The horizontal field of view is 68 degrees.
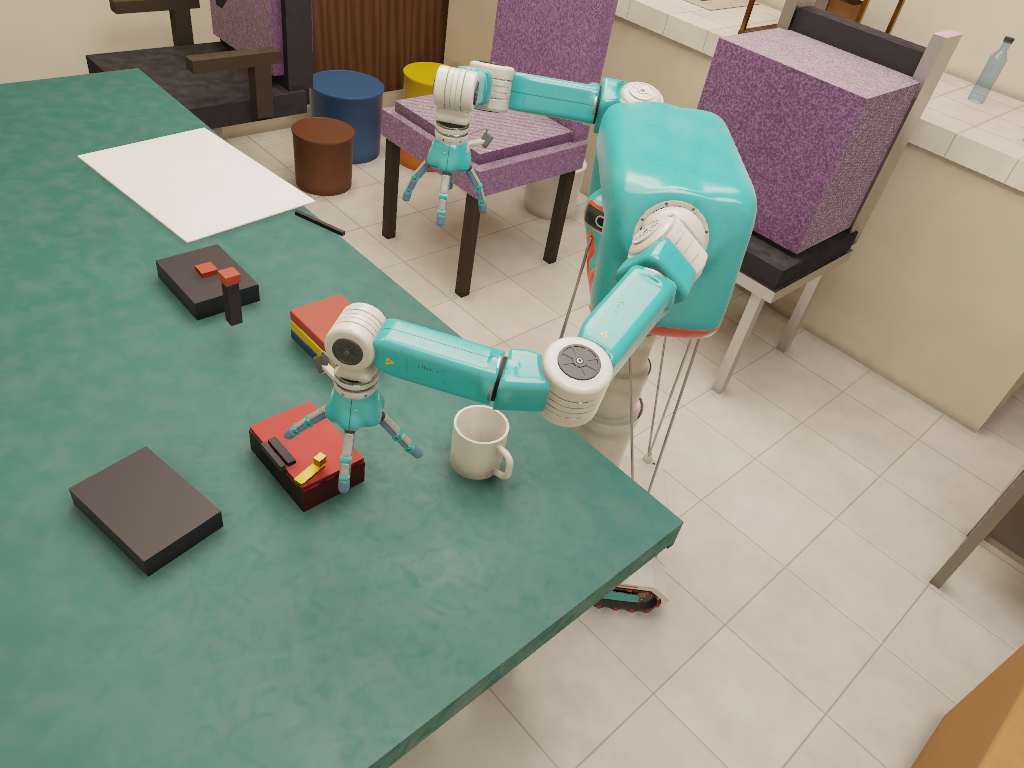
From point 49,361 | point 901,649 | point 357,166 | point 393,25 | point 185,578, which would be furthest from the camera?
point 393,25

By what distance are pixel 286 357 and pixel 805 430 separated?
73.93 inches

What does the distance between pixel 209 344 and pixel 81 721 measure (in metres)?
0.704

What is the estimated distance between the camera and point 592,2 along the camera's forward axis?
2553 millimetres

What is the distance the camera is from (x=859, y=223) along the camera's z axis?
259.5 centimetres

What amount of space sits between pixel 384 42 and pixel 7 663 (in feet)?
11.983

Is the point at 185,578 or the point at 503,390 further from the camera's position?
the point at 185,578

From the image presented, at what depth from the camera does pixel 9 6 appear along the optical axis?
9.066 feet

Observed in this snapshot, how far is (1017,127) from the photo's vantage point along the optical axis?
2572 millimetres

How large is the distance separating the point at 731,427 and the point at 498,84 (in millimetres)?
1494

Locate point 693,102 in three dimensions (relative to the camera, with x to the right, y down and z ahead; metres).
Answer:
(0.741, -1.148, 3.095)

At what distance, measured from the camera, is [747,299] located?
10.517 ft

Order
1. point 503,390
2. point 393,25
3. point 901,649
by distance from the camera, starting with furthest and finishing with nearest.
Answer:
point 393,25, point 901,649, point 503,390

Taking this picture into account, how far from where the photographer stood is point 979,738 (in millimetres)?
1360

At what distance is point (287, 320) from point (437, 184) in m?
2.230

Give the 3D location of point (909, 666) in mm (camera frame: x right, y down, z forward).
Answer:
(1025, 729, 1957)

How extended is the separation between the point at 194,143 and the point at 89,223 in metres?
0.443

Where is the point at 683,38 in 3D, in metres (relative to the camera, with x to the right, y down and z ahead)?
(0.679, -1.368, 3.003)

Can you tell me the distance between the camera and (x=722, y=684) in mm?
1839

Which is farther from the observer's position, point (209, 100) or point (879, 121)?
point (209, 100)

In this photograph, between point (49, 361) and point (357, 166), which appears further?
point (357, 166)

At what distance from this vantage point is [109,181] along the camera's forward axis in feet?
5.828

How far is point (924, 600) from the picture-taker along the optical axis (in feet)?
6.981
